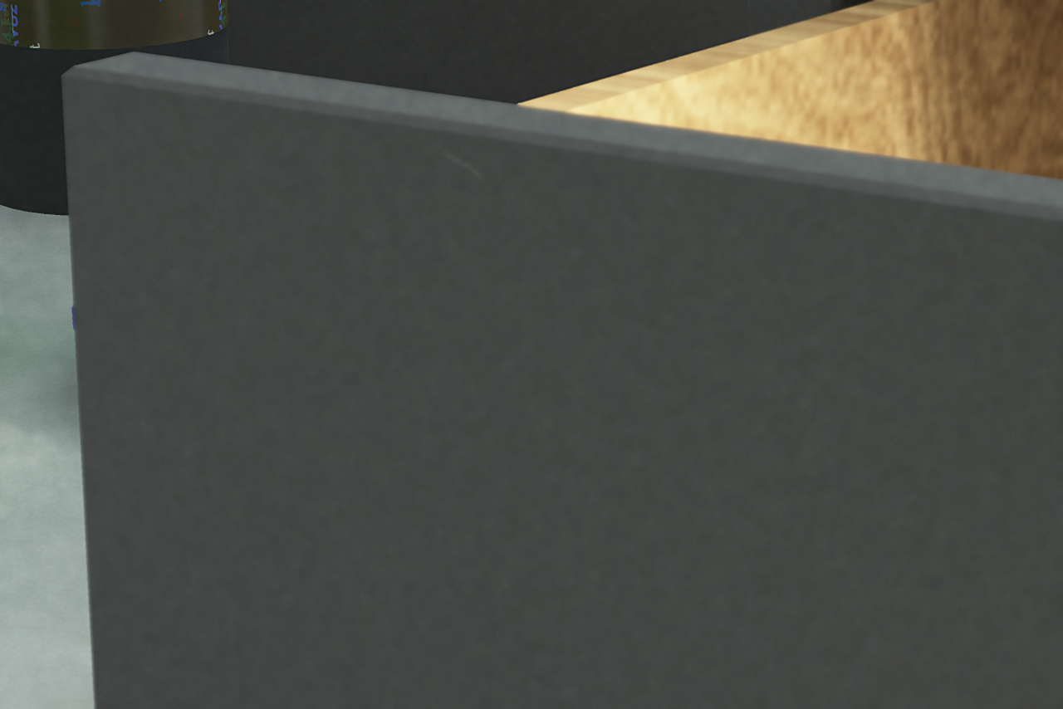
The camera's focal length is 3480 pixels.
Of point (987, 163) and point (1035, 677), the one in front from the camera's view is point (1035, 677).
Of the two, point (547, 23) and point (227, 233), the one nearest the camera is point (227, 233).
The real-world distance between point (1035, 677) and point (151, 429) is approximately 11.4 centimeters.
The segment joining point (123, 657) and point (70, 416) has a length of 26.2 centimeters.
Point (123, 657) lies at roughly 41.0 centimeters from the camera.
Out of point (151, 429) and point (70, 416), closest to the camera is point (151, 429).
